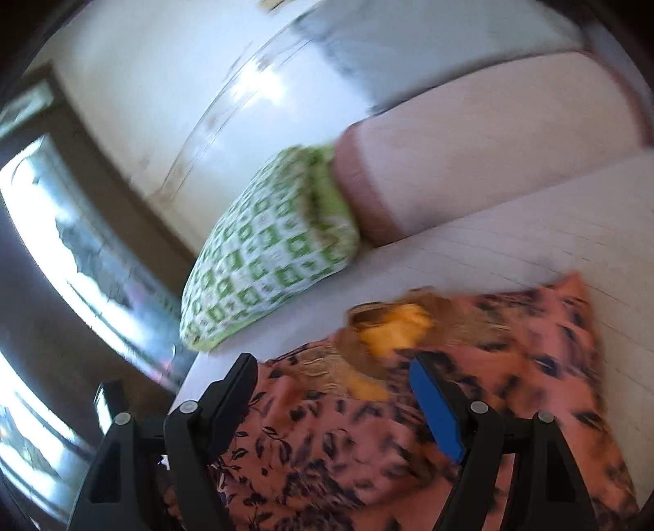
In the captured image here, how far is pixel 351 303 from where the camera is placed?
0.374m

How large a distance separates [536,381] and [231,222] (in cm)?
57.2

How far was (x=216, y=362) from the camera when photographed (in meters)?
0.509

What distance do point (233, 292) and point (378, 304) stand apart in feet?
1.049

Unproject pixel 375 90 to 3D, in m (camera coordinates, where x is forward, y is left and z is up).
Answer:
(0.445, -0.100, 0.458)

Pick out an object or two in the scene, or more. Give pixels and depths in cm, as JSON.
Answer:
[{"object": "cloth", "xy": [470, 367], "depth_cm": 17.9}]

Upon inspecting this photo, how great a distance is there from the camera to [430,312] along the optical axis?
0.816 ft

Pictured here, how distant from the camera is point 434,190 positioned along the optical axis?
419 mm

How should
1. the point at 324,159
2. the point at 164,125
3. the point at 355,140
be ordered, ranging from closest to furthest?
the point at 355,140, the point at 324,159, the point at 164,125

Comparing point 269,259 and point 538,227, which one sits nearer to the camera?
point 538,227

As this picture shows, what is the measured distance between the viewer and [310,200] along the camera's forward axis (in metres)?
0.449

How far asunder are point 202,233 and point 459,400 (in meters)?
1.293

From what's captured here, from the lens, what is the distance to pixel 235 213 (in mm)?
514

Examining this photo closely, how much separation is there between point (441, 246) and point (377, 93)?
1.345 ft

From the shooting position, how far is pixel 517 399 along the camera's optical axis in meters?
0.133

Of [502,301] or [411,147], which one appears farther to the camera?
[411,147]

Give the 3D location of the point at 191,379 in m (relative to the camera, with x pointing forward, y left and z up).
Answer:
(0.538, 0.357, -0.233)

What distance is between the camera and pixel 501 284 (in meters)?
0.227
